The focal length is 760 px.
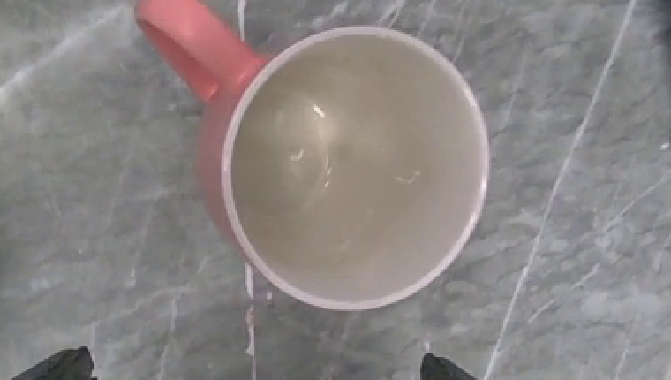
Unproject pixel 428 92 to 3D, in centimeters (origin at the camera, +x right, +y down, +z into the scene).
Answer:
(2.8, -2.9, 24.2)

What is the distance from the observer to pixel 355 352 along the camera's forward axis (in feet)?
1.123

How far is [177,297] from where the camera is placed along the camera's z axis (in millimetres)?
311

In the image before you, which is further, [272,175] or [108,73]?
[272,175]

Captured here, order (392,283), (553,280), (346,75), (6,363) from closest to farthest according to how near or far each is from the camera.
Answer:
(392,283)
(346,75)
(6,363)
(553,280)

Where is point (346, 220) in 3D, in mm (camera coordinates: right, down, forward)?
(4, 13, 305)

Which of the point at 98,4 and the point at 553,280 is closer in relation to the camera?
the point at 98,4

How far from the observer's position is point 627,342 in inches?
15.56

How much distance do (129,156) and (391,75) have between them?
114mm

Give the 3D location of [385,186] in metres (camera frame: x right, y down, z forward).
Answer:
(0.018, -0.001, 0.288)

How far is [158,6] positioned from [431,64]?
0.262ft

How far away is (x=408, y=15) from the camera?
335mm

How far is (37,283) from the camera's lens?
29.1 cm

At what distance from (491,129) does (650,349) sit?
0.152 m

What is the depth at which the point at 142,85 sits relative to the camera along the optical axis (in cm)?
29.9

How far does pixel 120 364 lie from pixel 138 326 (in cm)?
1.8

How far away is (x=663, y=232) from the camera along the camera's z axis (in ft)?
1.295

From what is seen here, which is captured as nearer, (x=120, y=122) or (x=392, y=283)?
(x=392, y=283)

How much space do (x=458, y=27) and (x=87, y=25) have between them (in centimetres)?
15.6

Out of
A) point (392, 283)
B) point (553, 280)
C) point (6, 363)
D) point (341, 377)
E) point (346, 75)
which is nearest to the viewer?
point (392, 283)

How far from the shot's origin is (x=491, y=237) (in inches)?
14.18

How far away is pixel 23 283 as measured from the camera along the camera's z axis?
0.289m

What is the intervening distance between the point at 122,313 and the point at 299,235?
0.079 metres
